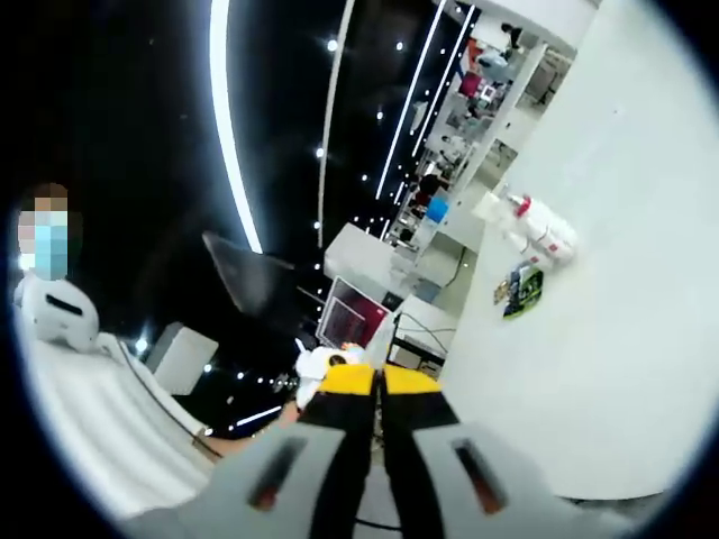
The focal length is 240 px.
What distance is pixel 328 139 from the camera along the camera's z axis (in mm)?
3039

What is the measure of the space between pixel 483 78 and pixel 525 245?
16.116 ft

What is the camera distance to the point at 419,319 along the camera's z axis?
214.3cm

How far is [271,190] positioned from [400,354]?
251.8 cm

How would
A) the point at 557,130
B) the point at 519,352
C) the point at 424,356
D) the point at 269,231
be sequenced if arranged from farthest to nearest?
the point at 269,231 → the point at 424,356 → the point at 557,130 → the point at 519,352

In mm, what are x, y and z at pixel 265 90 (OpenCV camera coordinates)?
(-1119, -1755, 1718)

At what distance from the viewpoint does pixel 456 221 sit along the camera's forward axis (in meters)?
2.91

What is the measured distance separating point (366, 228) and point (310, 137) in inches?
117.19

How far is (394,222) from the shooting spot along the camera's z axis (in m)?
5.37

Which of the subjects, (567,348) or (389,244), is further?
(389,244)

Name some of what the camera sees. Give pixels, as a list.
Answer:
- bench (607, 337)

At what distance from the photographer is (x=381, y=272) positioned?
4.86 m

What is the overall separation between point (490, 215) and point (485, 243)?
515 millimetres

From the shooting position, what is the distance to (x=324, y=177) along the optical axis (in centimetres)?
348.2

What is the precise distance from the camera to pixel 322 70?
2.09m

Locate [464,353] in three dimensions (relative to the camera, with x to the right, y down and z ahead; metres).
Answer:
(0.225, 0.230, 0.536)

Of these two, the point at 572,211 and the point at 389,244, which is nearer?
the point at 572,211

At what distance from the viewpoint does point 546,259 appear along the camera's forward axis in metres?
0.33
